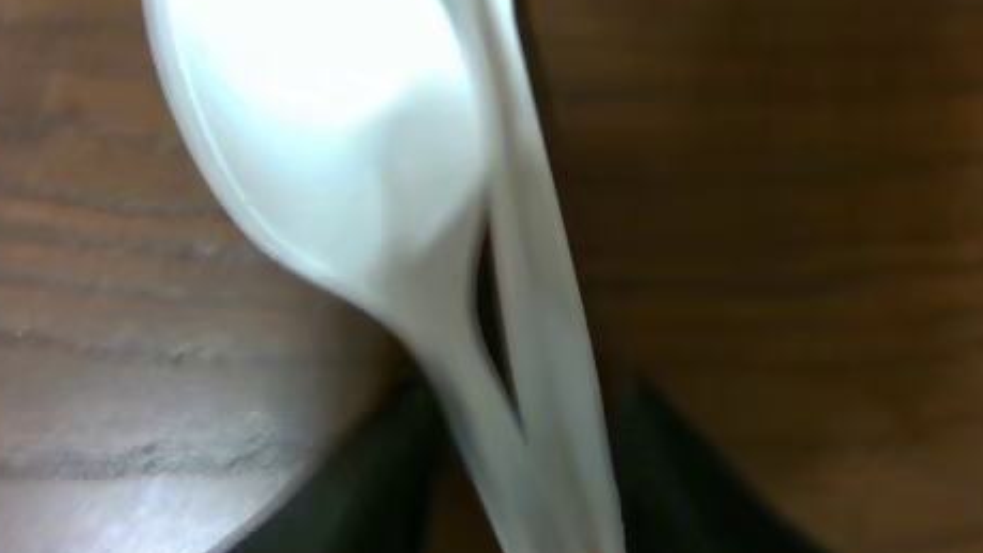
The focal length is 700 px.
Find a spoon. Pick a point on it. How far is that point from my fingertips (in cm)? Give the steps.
Where the fingertips would meet: pixel (510, 432), depth: about 9.5 cm
Spoon: pixel (330, 123), depth: about 9.5 cm
Forward = object depth - fingertip depth = 9.5 - 9.5 = 0.0 cm
Right of the fingertips: about -2.4 cm
Down from the fingertips: about -4.2 cm
Distance = sqrt(forward^2 + right^2 + down^2) = sqrt(0.0^2 + (-2.4)^2 + (-4.2)^2) = 4.8 cm
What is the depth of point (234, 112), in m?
0.09
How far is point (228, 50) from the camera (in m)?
0.09
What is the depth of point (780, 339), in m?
0.10
